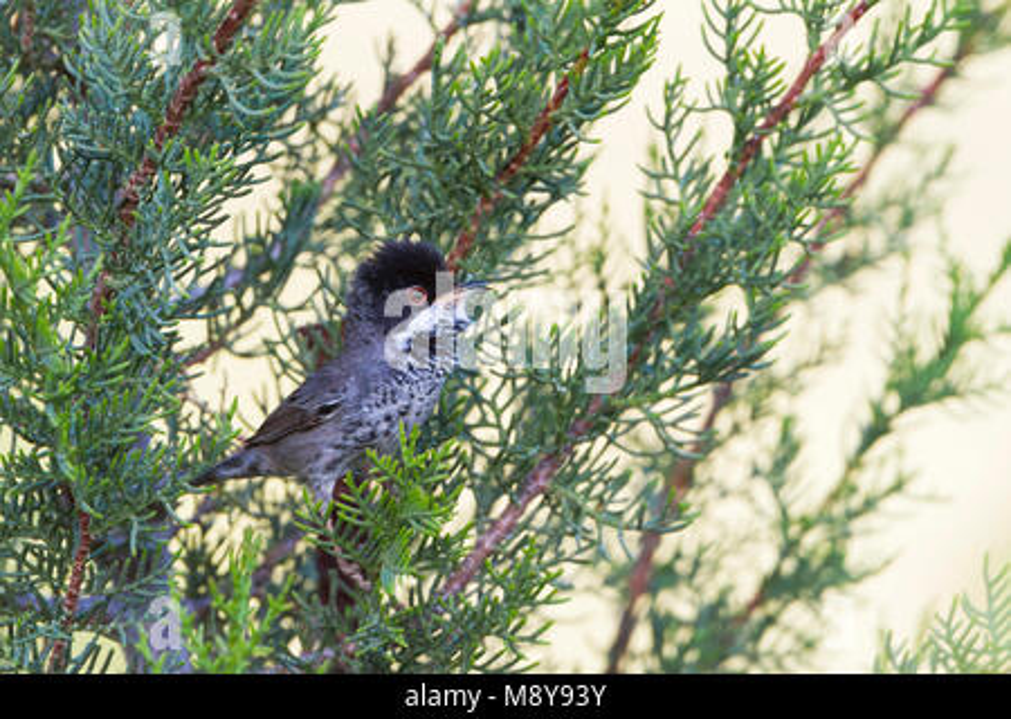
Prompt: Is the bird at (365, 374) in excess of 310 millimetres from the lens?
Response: yes

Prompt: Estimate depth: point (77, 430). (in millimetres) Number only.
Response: 413

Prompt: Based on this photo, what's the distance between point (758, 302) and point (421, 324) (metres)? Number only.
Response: 0.118

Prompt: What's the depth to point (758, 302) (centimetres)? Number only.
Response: 45.9

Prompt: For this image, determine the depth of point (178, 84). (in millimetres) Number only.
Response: 431

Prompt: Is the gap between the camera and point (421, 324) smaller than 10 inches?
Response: no

